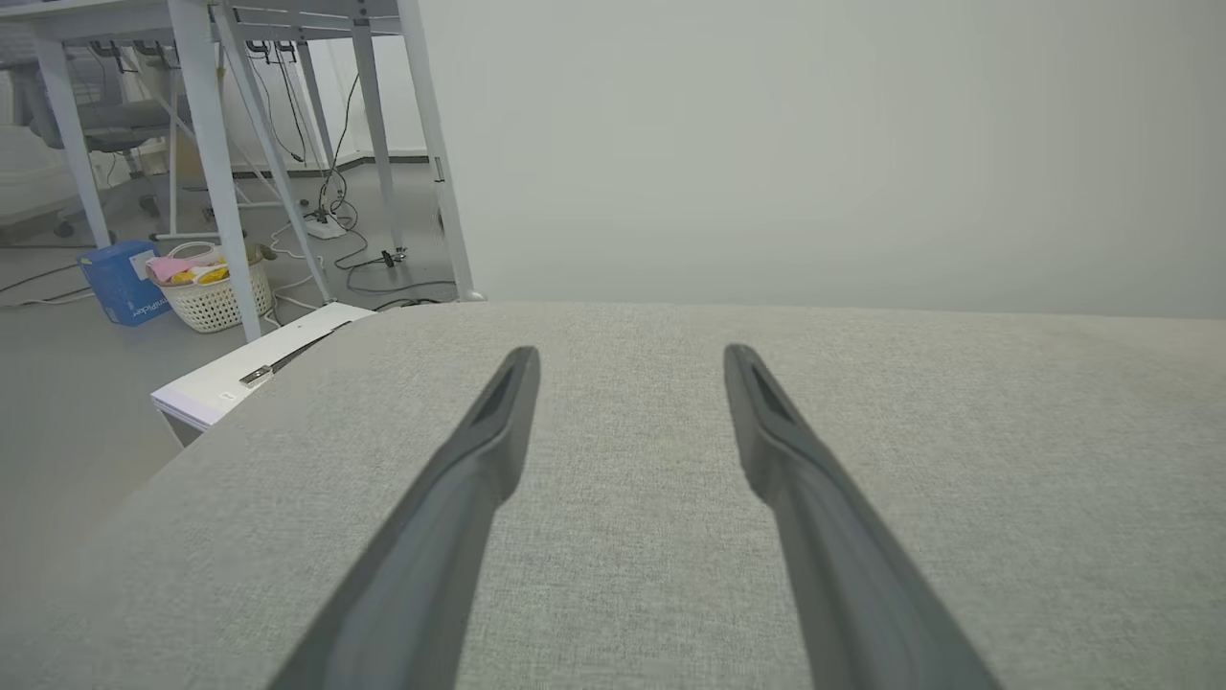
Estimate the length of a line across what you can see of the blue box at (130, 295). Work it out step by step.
True size: about 22.4 cm
Edge pixels: (114, 246), (139, 323)
Size in the image = sqrt((139 - 114)^2 + (323 - 246)^2) = 81 px
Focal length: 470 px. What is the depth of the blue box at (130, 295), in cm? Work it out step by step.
Depth = focal length * true size / size in the image = 470 * 22.4 / 81 = 130.0 cm
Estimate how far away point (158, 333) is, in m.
1.272
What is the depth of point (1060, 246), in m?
0.585
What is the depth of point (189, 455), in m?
0.321
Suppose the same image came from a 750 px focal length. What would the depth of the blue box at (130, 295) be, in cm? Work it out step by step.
Depth = focal length * true size / size in the image = 750 * 22.4 / 81 = 207.4 cm
